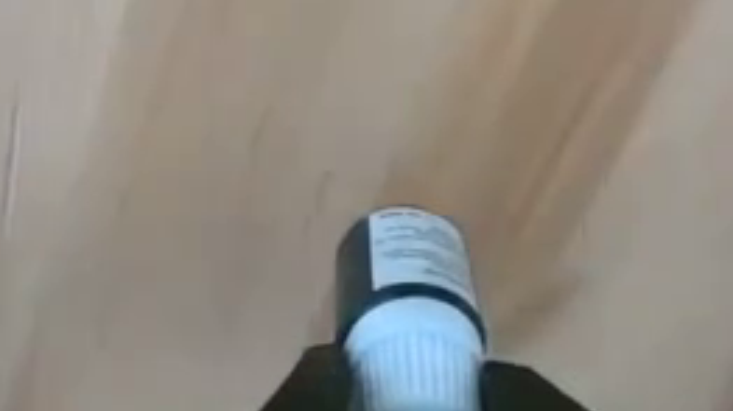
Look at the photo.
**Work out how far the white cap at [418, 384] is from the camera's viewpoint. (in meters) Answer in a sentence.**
The picture puts the white cap at [418, 384] at a depth of 0.095 m.

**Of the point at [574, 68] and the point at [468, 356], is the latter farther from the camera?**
No

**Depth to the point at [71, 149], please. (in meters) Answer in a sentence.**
In camera coordinates, the point at [71, 149] has a depth of 0.133 m.

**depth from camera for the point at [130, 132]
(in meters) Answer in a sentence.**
Seen from the camera, the point at [130, 132] lies at a depth of 0.133 m.

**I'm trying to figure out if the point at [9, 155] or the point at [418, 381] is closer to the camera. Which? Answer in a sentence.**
Of the point at [418, 381] and the point at [9, 155], the one nearer the lens is the point at [418, 381].

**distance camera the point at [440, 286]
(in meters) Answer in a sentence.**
Seen from the camera, the point at [440, 286] lies at a depth of 0.108 m.

